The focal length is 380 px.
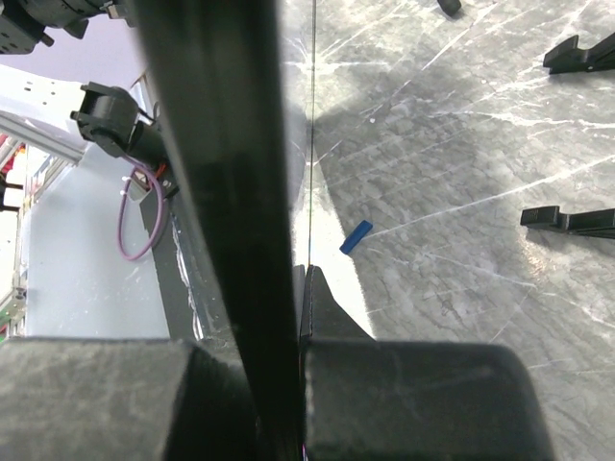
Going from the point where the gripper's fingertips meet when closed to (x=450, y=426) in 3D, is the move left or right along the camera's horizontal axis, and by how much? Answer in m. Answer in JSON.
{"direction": "right", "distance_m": 0.016}

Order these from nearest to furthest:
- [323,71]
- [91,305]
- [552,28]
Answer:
[552,28] → [323,71] → [91,305]

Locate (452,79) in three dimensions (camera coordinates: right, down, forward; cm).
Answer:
(14.4, -15.8, 39.5)

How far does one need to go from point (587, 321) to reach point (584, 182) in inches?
4.27

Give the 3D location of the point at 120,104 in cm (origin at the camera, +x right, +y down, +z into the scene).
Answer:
(-28.6, -18.4, 55.1)

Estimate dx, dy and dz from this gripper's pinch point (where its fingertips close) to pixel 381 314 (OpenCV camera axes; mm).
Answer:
(68, 62, 204)

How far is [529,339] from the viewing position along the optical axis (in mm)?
283

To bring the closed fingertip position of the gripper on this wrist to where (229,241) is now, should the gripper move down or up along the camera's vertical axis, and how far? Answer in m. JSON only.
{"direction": "up", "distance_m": 0.017}

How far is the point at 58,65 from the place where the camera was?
0.766m

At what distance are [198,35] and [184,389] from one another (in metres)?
0.037

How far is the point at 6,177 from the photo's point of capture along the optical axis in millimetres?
1157

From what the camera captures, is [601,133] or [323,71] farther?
[323,71]

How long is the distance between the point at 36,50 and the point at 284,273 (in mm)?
936

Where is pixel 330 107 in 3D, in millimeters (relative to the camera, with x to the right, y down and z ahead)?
(19, -155, 481)

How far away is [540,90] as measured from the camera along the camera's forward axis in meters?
0.340

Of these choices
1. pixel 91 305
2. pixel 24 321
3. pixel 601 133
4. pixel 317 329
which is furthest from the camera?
pixel 24 321

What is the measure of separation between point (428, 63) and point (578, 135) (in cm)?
17.8

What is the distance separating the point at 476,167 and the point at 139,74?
0.786 m

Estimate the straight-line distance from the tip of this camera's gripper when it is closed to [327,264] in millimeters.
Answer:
257

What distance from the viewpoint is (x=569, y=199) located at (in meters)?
0.299

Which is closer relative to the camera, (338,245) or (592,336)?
(592,336)

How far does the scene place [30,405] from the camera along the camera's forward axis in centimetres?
3.1

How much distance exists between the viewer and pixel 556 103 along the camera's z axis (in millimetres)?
328

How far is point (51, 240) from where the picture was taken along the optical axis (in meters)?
0.811

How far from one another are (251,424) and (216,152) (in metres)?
0.044

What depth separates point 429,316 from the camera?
1.079 ft

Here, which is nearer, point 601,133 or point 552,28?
point 601,133
